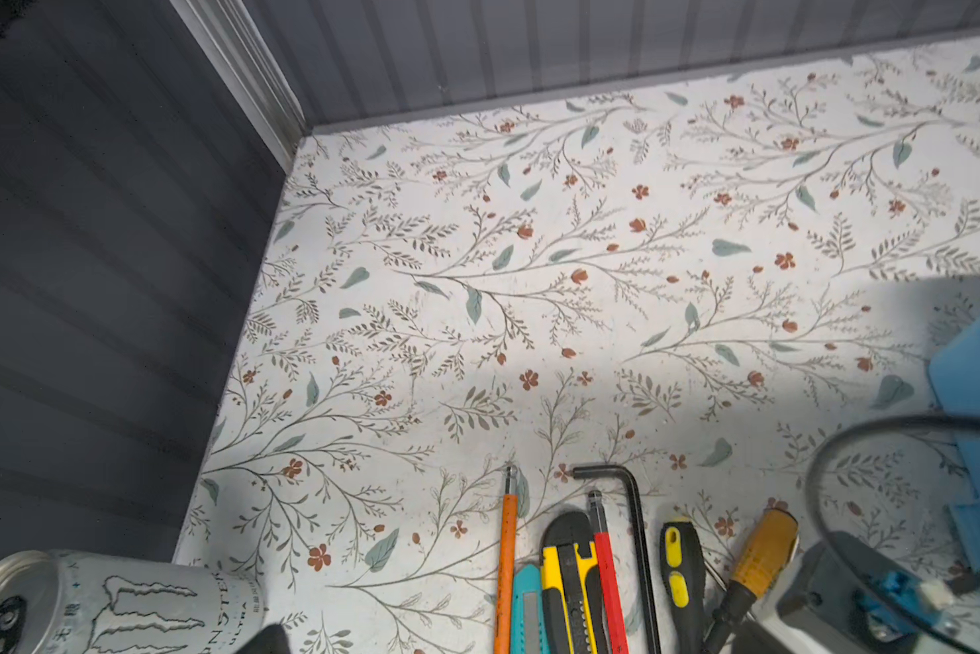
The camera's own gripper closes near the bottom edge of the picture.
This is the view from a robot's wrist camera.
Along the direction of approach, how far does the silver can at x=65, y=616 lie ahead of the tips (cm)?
Around 7.9 centimeters forward.

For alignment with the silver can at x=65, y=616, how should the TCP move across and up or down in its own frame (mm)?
You'd move 199 millimeters to the left and 86 millimeters down.

